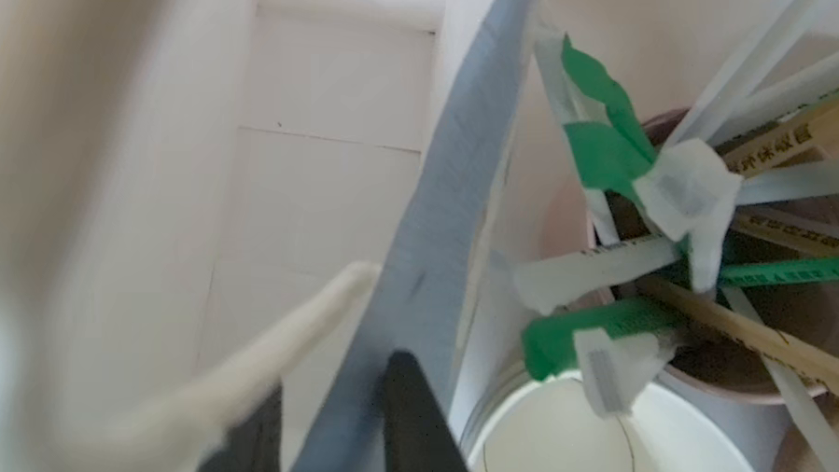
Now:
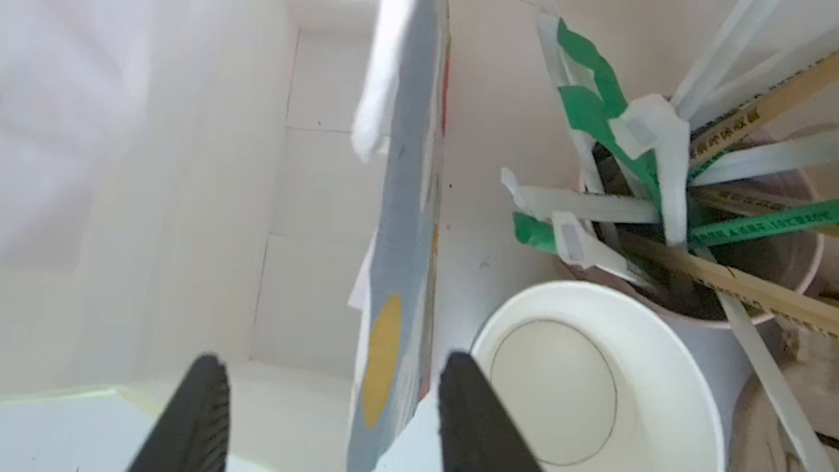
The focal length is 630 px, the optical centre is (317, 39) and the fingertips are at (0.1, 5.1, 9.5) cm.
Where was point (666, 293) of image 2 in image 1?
[687, 336]
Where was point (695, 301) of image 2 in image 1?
[723, 345]
